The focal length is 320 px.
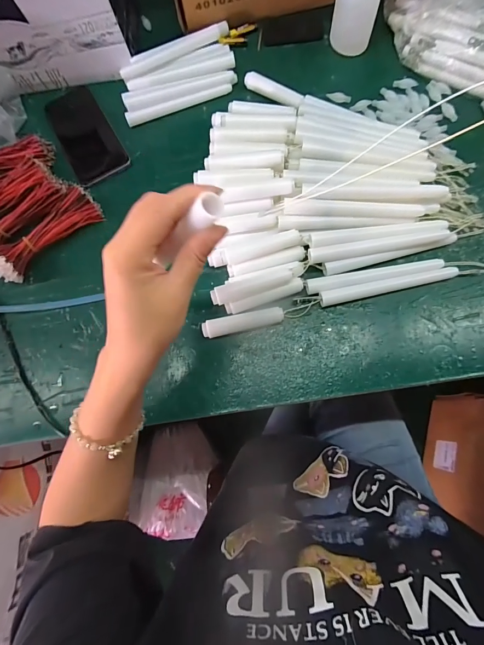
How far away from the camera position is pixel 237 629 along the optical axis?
0.200m

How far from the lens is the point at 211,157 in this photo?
1.191ft

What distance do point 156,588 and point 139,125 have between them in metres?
0.527

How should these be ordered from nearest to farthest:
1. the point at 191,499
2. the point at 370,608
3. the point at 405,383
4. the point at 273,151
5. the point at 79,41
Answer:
the point at 370,608, the point at 405,383, the point at 273,151, the point at 79,41, the point at 191,499

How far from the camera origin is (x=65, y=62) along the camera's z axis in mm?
437

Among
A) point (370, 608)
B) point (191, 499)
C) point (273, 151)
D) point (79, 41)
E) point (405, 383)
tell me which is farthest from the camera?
point (191, 499)

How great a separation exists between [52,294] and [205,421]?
2.487ft

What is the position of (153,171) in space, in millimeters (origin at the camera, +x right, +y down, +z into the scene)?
(-120, -205, 435)

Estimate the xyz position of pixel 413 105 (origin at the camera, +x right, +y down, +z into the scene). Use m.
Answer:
(0.218, -0.275, 0.408)

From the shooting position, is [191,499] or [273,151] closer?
[273,151]

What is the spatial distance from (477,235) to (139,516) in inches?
40.46

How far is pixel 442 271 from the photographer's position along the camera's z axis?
1.151 feet

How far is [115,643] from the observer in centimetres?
19.6

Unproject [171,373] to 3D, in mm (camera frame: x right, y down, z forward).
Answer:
(-79, 57, 359)

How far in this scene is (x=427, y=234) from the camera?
0.350 metres

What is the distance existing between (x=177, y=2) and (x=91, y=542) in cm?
63.5

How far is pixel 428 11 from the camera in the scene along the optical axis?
1.280 ft

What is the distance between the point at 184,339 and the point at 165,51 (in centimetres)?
41.4

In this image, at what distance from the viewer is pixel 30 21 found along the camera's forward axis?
1.260 ft

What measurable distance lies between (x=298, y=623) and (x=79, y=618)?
14.0cm

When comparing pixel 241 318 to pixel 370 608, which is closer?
pixel 370 608

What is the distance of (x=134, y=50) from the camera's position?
1.503 ft

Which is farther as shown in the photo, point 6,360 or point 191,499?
point 191,499
